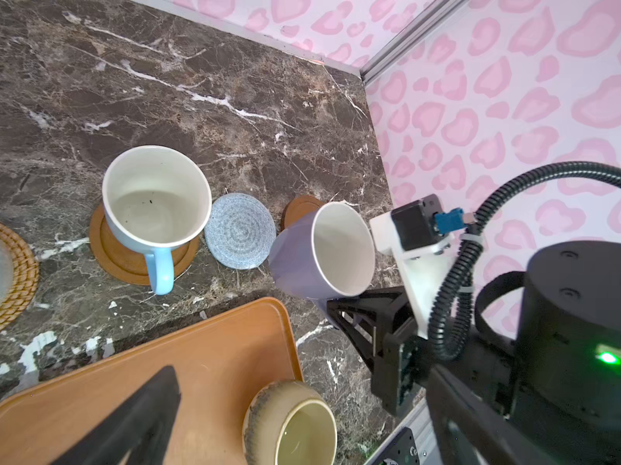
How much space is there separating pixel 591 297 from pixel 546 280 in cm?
1.5

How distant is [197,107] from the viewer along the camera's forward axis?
1.214 ft

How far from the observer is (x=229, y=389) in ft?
1.058

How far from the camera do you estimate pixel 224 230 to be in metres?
0.353

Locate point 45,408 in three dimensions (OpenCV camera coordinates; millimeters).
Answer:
(-236, 147, 222)

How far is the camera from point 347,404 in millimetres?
437

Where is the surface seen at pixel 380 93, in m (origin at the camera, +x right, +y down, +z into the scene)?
(0.184, -0.347, 0.702)

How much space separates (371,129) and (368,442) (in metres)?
0.602

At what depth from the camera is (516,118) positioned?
0.508 meters

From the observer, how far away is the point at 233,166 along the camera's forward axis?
387mm

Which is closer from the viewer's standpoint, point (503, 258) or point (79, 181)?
point (79, 181)

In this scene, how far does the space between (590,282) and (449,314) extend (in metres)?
0.071

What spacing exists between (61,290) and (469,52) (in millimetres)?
755

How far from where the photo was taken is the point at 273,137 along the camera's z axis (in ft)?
1.461

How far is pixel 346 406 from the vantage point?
433 mm

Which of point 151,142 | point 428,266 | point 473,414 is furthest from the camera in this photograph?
point 151,142

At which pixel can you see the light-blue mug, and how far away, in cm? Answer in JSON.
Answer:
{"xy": [157, 201], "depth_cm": 29.9}

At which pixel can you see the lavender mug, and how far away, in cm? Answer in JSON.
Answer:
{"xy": [296, 262], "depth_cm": 25.1}

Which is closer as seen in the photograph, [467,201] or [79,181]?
[79,181]
